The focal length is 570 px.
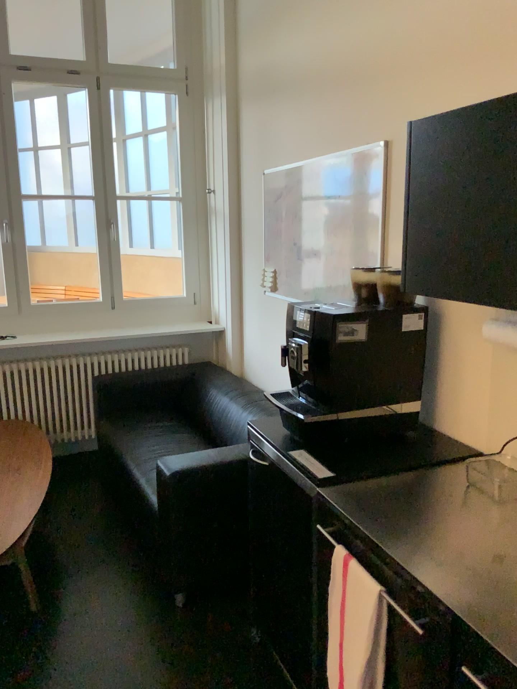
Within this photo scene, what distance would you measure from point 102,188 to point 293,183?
5.55 feet

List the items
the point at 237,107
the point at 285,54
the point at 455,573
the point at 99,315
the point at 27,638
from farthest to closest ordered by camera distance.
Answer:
1. the point at 99,315
2. the point at 237,107
3. the point at 285,54
4. the point at 27,638
5. the point at 455,573

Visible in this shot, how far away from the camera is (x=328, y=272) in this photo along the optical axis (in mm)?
2617

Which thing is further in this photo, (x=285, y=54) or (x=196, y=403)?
(x=196, y=403)

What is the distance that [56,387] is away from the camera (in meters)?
3.96

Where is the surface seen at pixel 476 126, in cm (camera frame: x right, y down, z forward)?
(48, -46, 125)

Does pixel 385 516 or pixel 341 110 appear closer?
pixel 385 516

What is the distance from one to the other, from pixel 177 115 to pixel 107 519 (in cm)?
287

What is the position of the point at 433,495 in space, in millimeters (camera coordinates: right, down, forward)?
(476, 428, 1544)

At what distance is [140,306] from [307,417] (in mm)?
2664

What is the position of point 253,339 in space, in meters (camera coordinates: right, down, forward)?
(-0.03, 0.01, 3.58)

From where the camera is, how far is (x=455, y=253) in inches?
53.3

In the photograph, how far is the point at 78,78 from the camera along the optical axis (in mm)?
3812

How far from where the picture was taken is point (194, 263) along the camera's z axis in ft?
14.3

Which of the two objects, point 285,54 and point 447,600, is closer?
point 447,600

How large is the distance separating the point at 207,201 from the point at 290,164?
4.30ft

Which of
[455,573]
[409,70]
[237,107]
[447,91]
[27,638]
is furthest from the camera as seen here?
[237,107]

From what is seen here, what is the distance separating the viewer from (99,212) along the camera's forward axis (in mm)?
4031

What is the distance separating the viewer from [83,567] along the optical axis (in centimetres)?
274

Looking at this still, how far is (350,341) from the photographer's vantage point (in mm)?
1794

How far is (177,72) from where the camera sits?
163 inches

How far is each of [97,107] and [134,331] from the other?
61.0 inches

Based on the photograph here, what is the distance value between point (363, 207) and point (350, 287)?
337 millimetres
